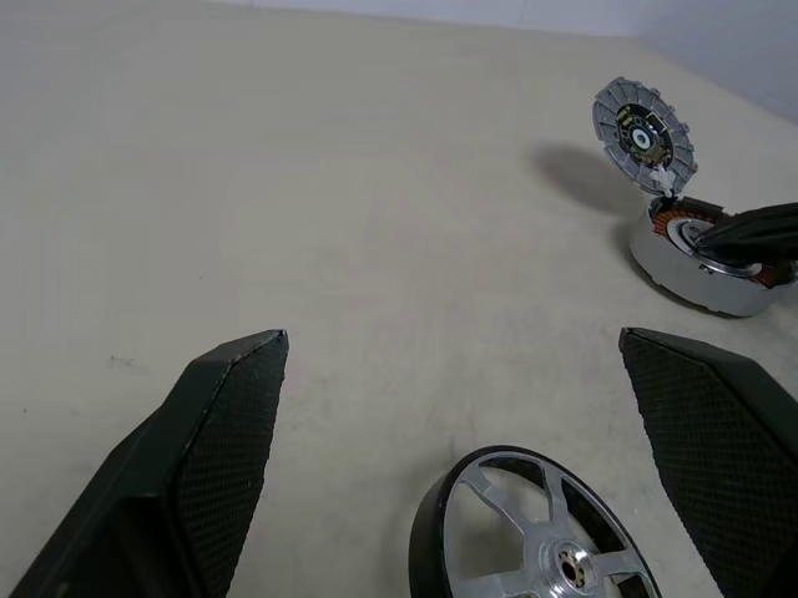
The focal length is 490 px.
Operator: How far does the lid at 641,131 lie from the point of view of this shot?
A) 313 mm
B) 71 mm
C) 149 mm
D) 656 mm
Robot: A) 313 mm
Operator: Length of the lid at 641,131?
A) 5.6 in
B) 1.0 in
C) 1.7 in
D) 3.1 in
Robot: D) 3.1 in
